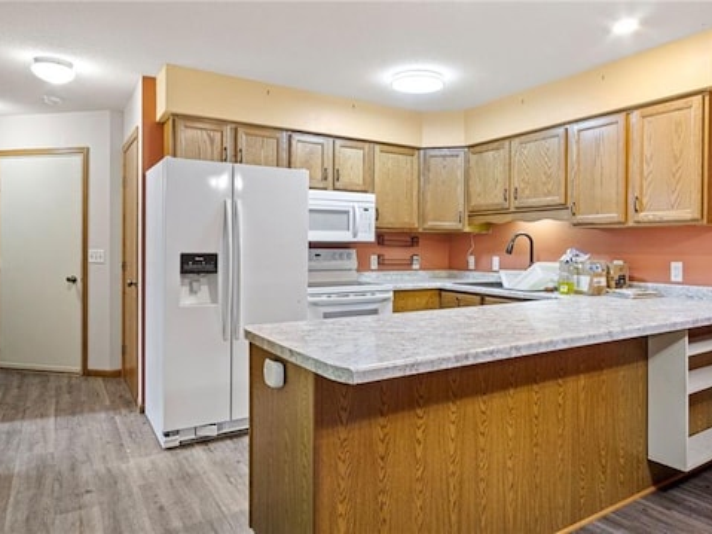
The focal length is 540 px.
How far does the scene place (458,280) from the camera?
4988 mm

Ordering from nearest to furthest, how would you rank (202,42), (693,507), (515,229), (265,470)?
(265,470) → (693,507) → (202,42) → (515,229)

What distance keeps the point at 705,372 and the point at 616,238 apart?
129 centimetres

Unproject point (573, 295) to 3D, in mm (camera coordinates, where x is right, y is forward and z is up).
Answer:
(1402, 3417, -182)

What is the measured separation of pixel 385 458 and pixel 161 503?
1.35 meters

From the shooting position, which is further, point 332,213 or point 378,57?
point 332,213

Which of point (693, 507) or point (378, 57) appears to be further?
point (378, 57)

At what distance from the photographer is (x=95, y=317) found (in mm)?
4901

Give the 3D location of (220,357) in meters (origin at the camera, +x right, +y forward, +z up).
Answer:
(-0.80, 3.26, -0.54)

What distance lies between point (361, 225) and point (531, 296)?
1.41 metres

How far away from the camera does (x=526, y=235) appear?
168 inches

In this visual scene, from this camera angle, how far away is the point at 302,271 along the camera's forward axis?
138 inches

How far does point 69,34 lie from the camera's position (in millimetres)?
3081

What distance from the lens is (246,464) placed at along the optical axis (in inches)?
113

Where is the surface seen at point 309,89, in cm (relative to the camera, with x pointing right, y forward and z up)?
(-34, 405, 132)

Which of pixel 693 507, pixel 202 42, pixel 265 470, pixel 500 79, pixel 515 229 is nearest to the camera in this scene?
pixel 265 470

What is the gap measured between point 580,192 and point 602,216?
24 centimetres

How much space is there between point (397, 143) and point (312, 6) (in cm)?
195

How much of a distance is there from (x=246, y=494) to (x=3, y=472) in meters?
1.32

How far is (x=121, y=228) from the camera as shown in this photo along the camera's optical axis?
4891mm

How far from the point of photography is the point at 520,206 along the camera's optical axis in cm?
399

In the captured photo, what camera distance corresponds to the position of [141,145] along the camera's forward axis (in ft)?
12.3

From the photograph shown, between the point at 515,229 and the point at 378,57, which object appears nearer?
the point at 378,57
